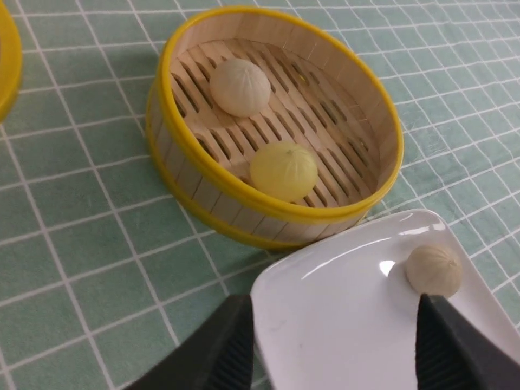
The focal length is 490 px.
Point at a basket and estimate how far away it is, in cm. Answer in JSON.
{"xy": [330, 112], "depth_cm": 49.4}
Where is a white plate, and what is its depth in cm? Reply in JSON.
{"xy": [335, 298], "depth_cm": 40.8}
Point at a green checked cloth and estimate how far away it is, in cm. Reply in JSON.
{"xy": [101, 272], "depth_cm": 34.3}
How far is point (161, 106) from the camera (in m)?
0.366
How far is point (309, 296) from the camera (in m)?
0.397
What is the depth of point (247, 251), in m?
0.400
